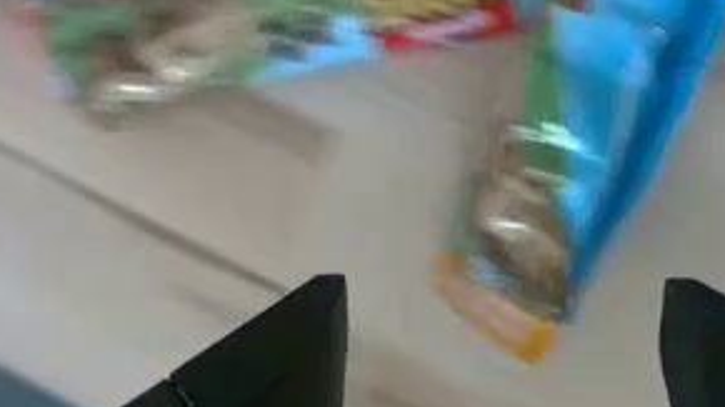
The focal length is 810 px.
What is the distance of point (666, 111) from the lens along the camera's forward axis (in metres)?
0.16

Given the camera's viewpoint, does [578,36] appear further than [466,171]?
No

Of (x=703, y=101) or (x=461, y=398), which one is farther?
(x=461, y=398)

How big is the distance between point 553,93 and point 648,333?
6.7cm

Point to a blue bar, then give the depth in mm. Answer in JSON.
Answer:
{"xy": [613, 126], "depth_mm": 159}

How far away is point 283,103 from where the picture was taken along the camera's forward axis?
198mm

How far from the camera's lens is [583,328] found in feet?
0.63

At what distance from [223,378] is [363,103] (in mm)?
123

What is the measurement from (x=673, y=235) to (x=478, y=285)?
4.7 cm

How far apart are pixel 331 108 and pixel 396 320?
55mm

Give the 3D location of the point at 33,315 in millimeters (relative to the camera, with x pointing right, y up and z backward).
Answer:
(-90, -31, -234)

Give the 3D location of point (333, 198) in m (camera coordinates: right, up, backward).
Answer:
(-0.007, 0.001, -0.201)

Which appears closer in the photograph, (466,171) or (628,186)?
(628,186)

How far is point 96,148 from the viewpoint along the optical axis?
8.49 inches

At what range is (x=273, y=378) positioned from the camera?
76mm

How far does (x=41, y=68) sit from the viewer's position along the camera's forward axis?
214 mm

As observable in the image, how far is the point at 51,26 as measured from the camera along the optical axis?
187 mm

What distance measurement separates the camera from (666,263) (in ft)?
0.60
